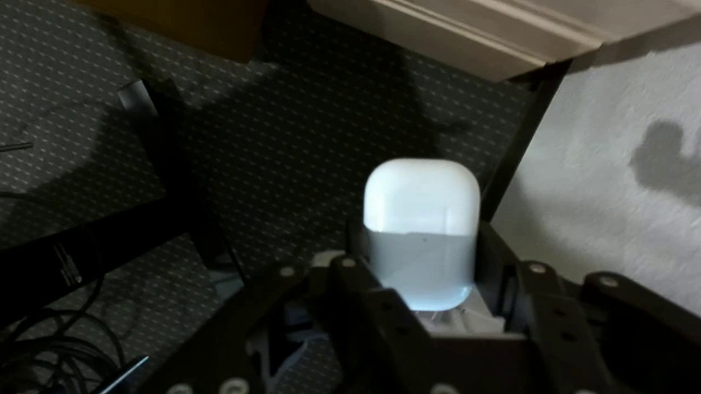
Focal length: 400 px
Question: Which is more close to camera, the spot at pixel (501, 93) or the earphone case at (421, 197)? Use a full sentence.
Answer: Looking at the spot at pixel (501, 93) and the earphone case at (421, 197), the camera sits closer to the earphone case at (421, 197).

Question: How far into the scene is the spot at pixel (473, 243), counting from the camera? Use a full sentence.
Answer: The distance from the camera to the spot at pixel (473, 243) comes out to 15.5 centimeters.

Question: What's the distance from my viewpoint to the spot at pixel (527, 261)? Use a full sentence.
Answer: Measured from the camera, the spot at pixel (527, 261) is 13.1 centimeters away.

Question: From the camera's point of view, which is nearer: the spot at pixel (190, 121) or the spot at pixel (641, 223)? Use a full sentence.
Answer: The nearer to the camera, of the spot at pixel (190, 121) and the spot at pixel (641, 223), is the spot at pixel (641, 223).

